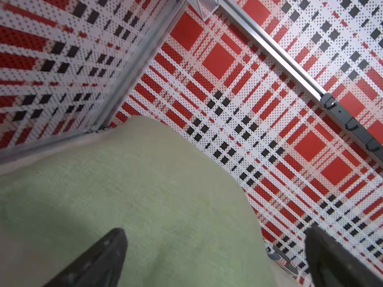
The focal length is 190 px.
Input: Report the distance the green pillow at (146, 196) lies ahead of the fingertips along the gripper's heading. Tell me briefly.
Output: About 4.7 inches.
Input: Left of the end effector or right of it, where's the green pillow at (146, 196)? Tell me briefly.
Output: Looks like left.
